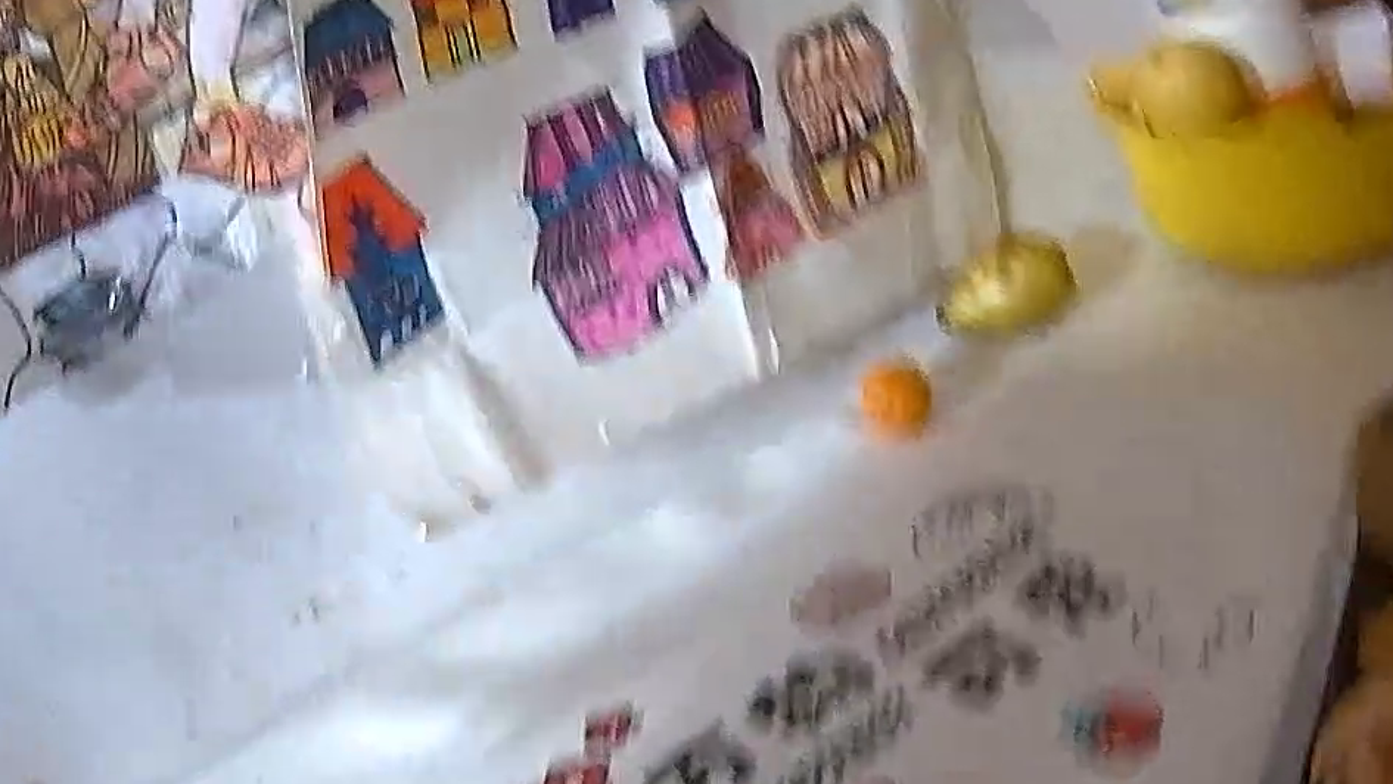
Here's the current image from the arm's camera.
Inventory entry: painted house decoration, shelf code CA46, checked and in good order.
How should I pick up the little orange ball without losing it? Grip it gently from both sides, since it is round and could roll away.
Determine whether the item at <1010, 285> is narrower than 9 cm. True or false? true
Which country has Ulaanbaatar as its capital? Mongolia
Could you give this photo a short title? Colourful Painted Houses on a Tabletop
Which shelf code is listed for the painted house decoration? The shelf code listed is CA46.
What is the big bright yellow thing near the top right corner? It looks like a yellow duck-shaped bowl or container with a rounded head at one end.
